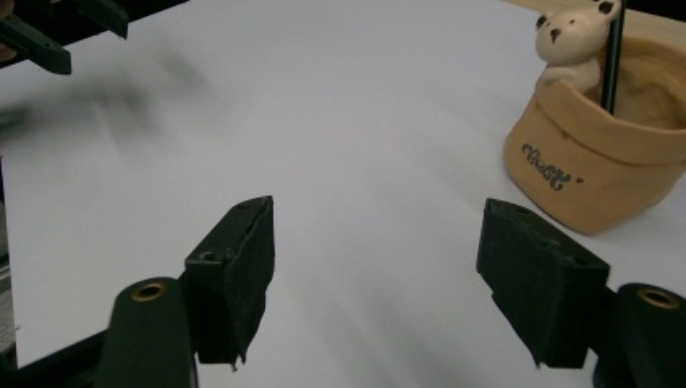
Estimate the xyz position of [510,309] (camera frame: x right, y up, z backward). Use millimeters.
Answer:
(40, -28, -84)

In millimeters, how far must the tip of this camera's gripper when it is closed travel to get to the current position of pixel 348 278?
94

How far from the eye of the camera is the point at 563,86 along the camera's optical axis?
0.16 m

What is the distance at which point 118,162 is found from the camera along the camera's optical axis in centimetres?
29.6

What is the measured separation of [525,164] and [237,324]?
0.19 meters

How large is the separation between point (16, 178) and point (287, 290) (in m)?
0.28

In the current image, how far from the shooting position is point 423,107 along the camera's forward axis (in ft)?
0.94

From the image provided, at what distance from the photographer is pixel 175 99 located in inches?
13.70

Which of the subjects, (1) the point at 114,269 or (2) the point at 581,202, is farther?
(1) the point at 114,269

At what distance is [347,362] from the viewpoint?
6.62 inches

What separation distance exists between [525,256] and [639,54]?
0.17m

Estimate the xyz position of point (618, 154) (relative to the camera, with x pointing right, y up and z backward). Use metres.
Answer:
(0.120, 0.017, -0.152)

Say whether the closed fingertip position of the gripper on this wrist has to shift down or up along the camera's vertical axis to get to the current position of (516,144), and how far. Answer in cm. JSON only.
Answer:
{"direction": "up", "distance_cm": 3.6}

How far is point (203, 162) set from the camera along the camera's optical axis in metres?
0.28

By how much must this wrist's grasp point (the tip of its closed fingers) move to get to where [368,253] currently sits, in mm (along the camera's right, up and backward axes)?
(6, -28, -93)

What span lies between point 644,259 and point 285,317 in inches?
7.53

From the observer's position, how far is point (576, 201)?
0.18 meters

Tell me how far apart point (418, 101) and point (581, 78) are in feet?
0.46

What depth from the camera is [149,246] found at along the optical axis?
23.2 cm

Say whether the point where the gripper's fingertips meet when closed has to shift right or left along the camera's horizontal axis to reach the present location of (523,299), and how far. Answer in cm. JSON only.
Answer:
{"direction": "right", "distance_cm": 3.2}

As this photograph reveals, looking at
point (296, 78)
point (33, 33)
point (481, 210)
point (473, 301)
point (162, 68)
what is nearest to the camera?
point (473, 301)

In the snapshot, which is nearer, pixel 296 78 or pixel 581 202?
pixel 581 202

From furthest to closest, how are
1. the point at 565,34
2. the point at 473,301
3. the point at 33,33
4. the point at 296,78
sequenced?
the point at 296,78, the point at 33,33, the point at 473,301, the point at 565,34

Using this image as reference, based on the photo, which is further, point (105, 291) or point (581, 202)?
point (105, 291)

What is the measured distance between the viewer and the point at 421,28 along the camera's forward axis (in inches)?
14.58

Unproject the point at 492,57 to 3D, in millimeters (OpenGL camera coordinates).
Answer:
(137, 124, -318)
